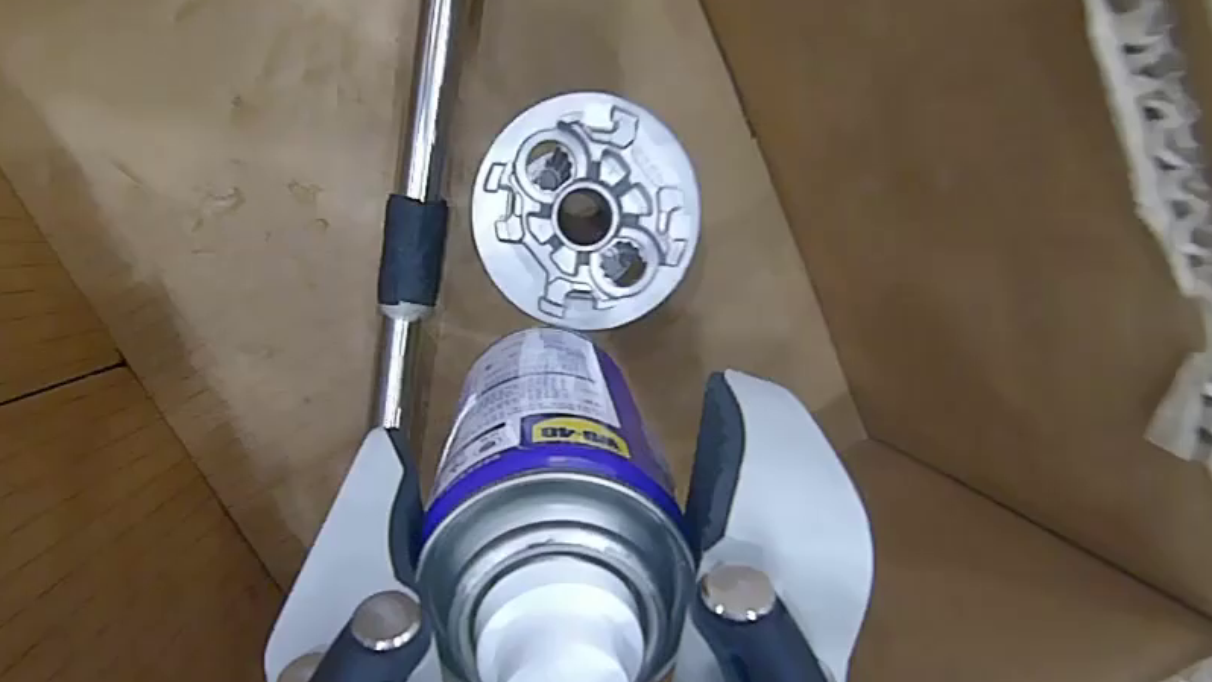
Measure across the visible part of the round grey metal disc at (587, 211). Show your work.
Actual span ≈ 5.9 cm
Opposite edges: (471, 211), (699, 211)
Apparent span = 699 - 471 = 228 px
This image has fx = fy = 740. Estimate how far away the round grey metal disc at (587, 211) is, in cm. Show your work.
Depth = focal length * actual span / apparent span = 740 * 5.9 / 228 = 19.1 cm
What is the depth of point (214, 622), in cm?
22.6
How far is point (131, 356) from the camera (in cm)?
24.0
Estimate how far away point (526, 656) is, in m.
0.090
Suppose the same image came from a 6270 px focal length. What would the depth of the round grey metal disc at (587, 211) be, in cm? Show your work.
Depth = focal length * actual span / apparent span = 6270 * 5.9 / 228 = 162.2 cm
